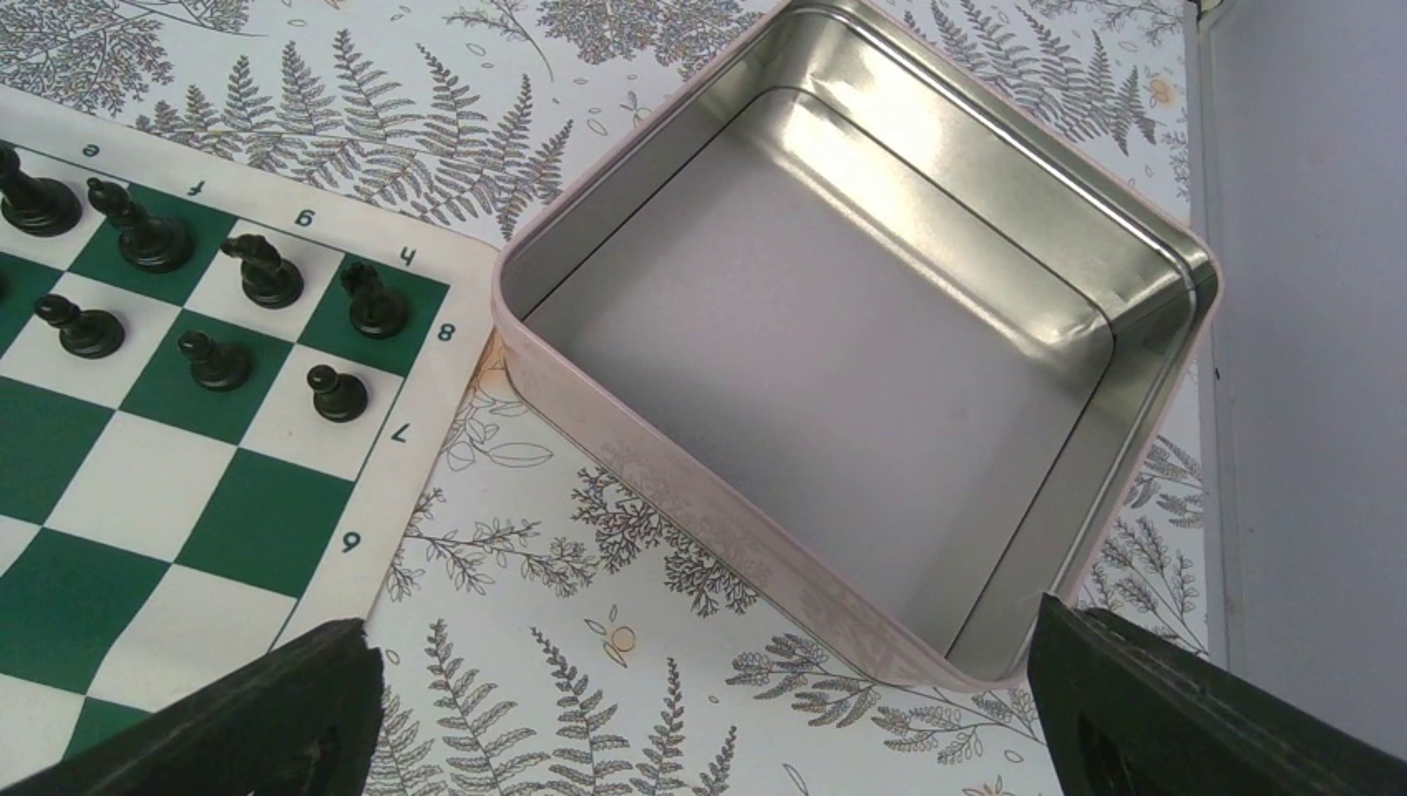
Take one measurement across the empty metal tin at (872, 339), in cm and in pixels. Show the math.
Real size ≈ 18.6 cm
Edge pixels: (614, 149), (1111, 515)
Size in the image = √((1111 - 614)² + (515 - 149)²) = 617 px
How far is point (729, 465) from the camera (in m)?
0.246
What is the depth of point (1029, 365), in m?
0.283
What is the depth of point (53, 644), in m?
0.191
